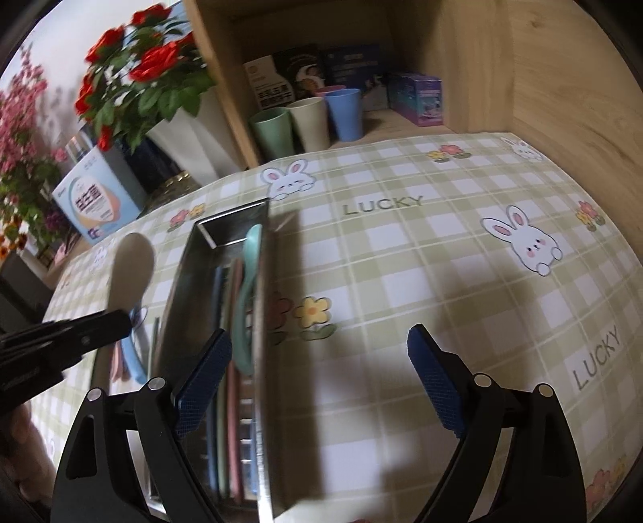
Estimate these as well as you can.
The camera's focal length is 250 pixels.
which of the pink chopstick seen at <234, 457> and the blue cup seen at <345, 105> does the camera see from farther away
That's the blue cup.
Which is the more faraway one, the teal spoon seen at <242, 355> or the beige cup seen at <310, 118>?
The beige cup is deeper.
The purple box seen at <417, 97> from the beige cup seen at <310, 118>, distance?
About 238mm.
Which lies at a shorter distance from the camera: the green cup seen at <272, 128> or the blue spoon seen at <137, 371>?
Pretty sure it's the blue spoon.
